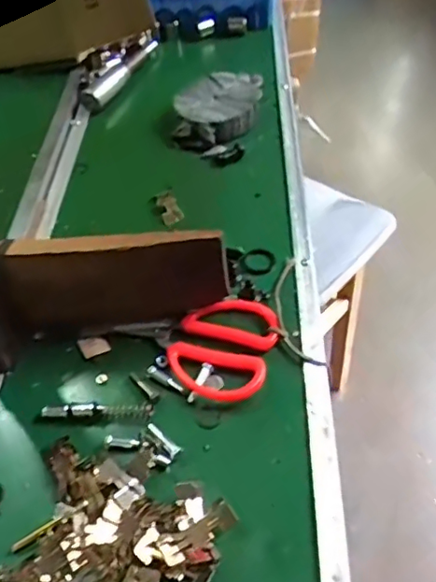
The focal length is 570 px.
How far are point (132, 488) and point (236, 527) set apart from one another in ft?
0.26

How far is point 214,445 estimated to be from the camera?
0.42m

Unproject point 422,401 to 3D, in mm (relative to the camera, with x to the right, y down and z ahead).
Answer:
(444, 239, 1227)

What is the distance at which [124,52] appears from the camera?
2.696ft

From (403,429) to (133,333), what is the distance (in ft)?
2.85

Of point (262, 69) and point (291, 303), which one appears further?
point (262, 69)

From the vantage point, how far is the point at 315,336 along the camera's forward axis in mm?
481

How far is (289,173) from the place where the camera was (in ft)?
2.06

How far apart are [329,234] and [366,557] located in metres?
0.64

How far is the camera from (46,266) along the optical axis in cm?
44.9

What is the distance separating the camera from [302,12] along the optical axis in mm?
1614

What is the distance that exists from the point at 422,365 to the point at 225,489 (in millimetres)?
989

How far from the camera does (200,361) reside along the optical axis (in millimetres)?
460

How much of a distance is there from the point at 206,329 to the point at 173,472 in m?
0.12

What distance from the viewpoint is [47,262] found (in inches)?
17.63

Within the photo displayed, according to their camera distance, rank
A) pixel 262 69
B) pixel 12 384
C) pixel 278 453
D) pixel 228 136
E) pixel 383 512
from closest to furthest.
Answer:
pixel 278 453, pixel 12 384, pixel 228 136, pixel 262 69, pixel 383 512

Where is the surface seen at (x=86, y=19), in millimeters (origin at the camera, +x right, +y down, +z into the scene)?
(-176, -363, 757)

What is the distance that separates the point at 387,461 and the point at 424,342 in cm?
31.3

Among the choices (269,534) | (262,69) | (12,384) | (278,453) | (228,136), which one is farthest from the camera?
(262,69)

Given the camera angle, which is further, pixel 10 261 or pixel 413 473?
pixel 413 473

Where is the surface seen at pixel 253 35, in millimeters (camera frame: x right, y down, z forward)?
(54, -388, 863)

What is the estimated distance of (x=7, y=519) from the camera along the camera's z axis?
396 millimetres
